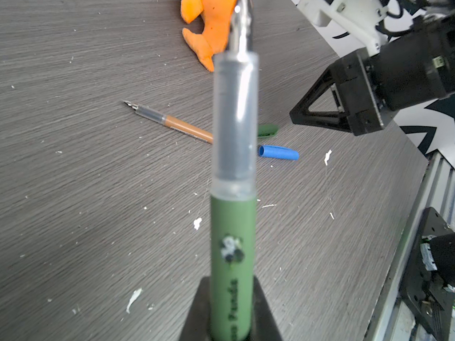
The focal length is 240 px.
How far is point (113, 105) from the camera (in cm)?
24.9
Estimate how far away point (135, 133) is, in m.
0.246
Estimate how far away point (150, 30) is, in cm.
32.5
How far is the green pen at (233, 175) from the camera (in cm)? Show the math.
Actual size ~ 1.0 cm
Edges: (212, 175), (255, 176)
Size in pixels = sqrt((255 - 212)**2 + (176 - 175)**2) = 43 px
Depth = focal length * actual size / size in pixels = 240 * 1.0 / 43 = 5.6 cm
